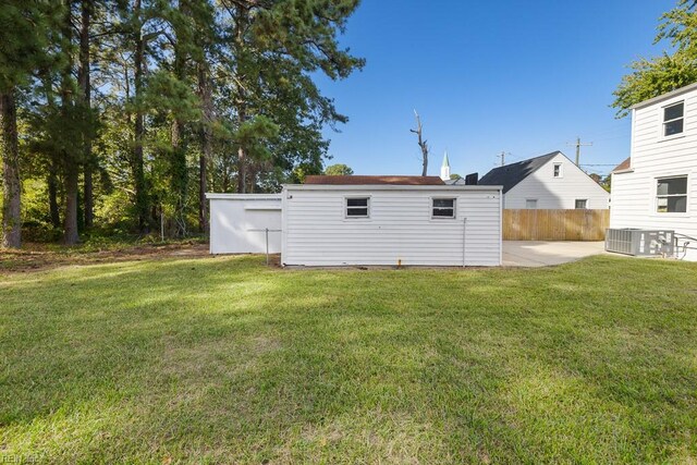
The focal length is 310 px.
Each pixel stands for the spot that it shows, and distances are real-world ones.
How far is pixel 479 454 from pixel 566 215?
17860mm

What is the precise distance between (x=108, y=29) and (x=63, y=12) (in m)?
7.13

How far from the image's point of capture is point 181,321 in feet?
13.8

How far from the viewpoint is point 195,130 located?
14.5 meters

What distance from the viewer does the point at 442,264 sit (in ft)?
28.1

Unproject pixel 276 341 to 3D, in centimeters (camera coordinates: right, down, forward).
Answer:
(-85, 127, 357)

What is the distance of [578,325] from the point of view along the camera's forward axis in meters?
4.08

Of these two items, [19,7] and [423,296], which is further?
[19,7]

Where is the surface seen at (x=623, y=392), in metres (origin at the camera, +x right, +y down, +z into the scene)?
(2.29, 1.33, 2.54)

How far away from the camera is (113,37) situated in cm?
1419

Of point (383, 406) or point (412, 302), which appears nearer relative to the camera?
point (383, 406)

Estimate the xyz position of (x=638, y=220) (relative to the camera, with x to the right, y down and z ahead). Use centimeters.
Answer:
(989, -41, 1041)

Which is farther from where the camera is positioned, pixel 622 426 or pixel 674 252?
pixel 674 252

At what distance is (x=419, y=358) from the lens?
3123 mm

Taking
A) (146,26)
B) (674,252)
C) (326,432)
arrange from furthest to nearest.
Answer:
(146,26) > (674,252) > (326,432)

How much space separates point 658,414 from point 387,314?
9.32ft

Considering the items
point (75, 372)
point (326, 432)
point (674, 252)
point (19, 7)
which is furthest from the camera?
point (674, 252)

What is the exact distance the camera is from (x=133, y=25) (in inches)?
408

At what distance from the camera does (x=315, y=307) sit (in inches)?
191

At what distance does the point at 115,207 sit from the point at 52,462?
60.0 ft

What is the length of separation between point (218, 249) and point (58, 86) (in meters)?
7.28

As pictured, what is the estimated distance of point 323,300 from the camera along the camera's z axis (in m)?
5.27

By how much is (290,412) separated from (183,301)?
3.74m
